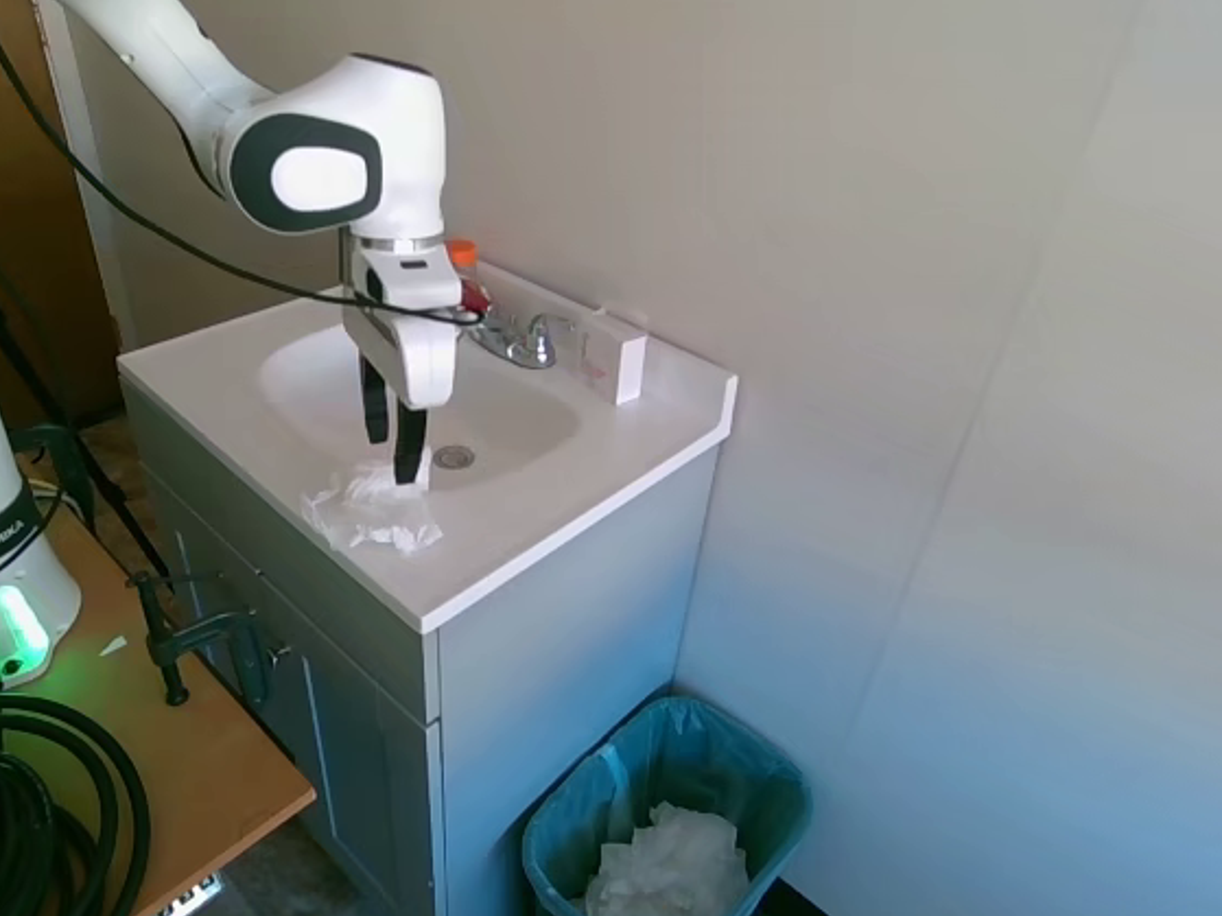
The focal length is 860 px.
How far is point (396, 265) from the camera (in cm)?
68.1
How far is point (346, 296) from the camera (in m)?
0.82
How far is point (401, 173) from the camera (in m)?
0.66
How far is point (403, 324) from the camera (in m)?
0.67
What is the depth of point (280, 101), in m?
0.62
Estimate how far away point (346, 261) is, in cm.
70.6
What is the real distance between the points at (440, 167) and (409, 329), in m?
0.13
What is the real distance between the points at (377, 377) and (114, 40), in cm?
34.1
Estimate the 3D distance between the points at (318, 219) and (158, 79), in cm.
16.7
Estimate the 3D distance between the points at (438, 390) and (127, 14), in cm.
34.8
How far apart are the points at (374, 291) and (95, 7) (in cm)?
26.7
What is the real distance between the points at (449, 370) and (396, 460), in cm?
11.7
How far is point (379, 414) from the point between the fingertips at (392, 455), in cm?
4.8
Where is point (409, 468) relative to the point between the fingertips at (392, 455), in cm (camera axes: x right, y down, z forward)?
2.2, 1.1, -4.3
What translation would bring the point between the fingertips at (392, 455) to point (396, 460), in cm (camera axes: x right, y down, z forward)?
1.2, 0.3, -5.2
